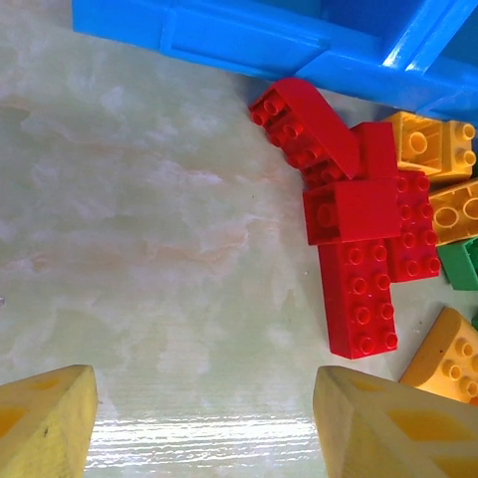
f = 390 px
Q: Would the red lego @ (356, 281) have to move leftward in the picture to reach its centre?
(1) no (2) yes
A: 2
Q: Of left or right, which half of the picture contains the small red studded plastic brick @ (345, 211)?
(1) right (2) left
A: 1
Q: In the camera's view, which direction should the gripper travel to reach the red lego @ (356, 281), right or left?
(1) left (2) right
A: 2
